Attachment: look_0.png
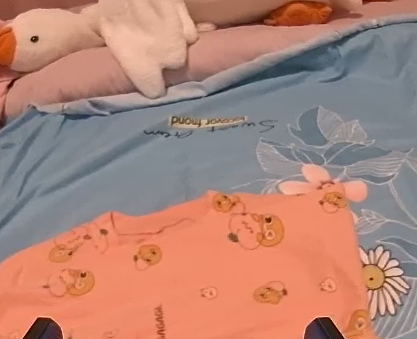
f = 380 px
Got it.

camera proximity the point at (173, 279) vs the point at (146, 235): The point at (173, 279)
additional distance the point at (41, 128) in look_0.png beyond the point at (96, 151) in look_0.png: 13 centimeters
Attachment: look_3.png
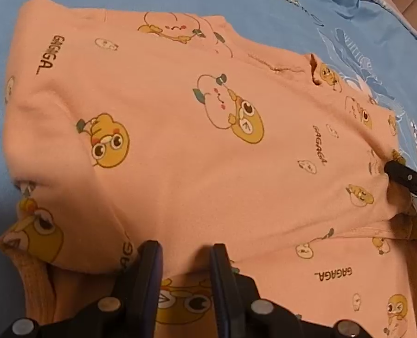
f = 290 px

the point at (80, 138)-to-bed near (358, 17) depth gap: 37 centimeters
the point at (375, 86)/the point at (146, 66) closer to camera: The point at (146, 66)
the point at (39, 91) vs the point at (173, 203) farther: The point at (173, 203)
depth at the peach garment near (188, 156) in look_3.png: 13 centimeters
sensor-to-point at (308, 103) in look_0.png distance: 53 centimeters
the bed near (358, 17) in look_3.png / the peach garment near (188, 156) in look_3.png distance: 55 centimeters
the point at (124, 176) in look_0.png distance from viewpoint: 45 centimeters
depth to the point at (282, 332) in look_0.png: 25 centimeters
